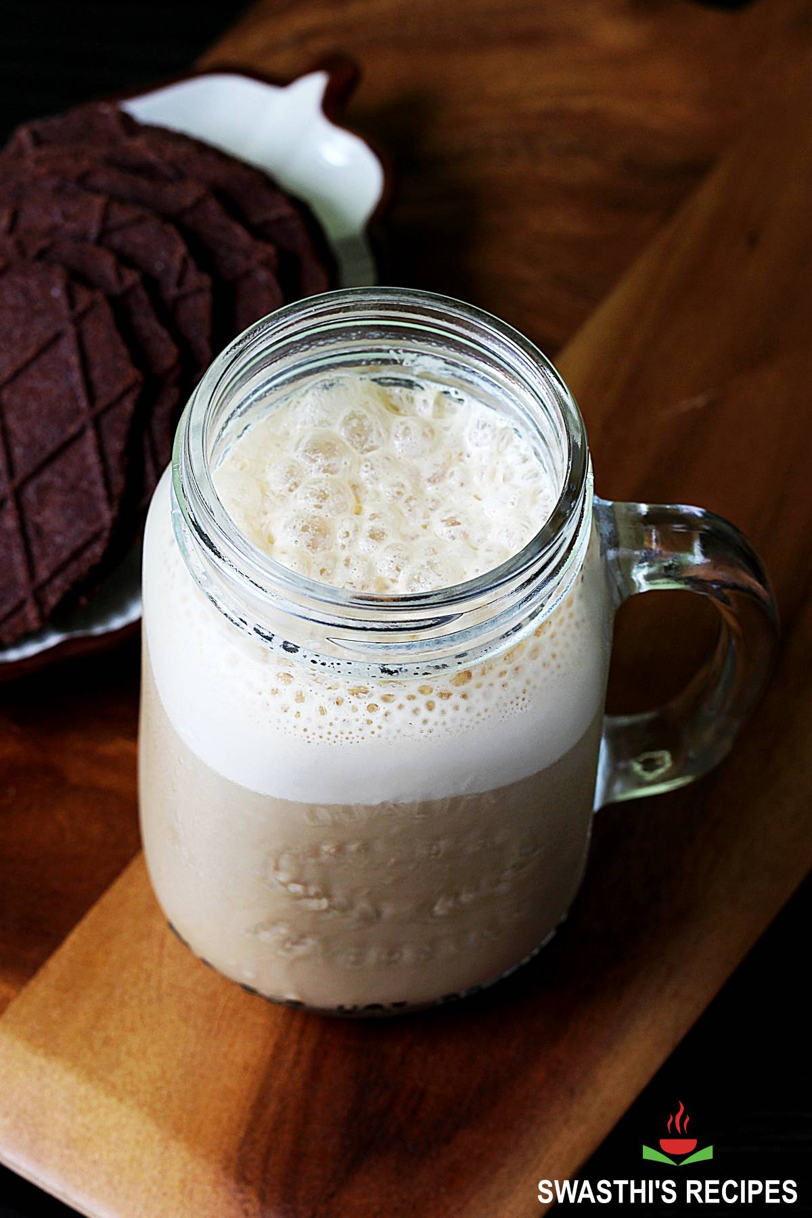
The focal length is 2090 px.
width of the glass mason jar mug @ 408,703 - 10.1 centimeters
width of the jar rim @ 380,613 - 6.8 centimeters
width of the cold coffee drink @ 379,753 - 8.0 centimeters
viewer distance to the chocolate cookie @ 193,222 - 50.3 centimeters
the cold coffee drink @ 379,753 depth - 34.7 centimeters
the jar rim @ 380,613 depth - 33.0 centimeters
